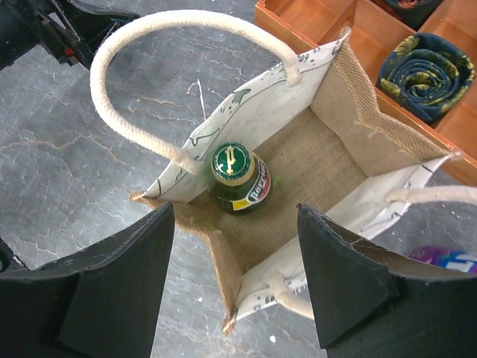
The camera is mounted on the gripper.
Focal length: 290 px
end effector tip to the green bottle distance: 4.1cm.
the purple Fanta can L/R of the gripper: Right.
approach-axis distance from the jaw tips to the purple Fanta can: 4.3cm.
